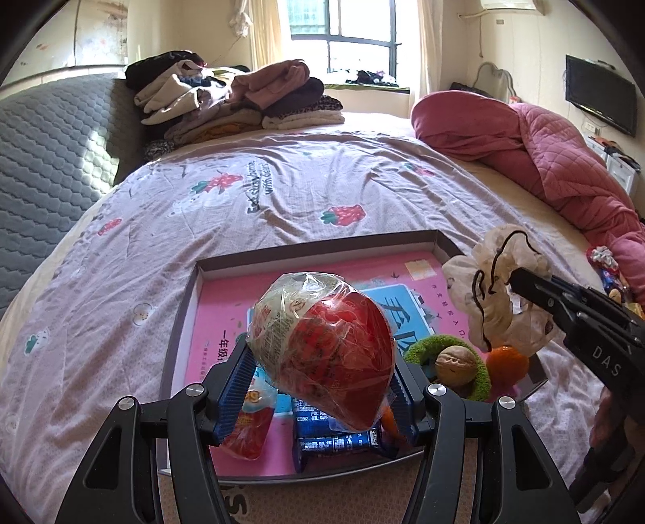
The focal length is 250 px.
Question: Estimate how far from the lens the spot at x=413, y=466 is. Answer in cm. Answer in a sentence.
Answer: The spot at x=413, y=466 sits about 12.8 cm away.

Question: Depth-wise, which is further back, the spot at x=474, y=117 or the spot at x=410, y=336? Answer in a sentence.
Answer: The farther one is the spot at x=474, y=117.

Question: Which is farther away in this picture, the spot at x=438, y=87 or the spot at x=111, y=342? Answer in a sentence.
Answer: It would be the spot at x=438, y=87.

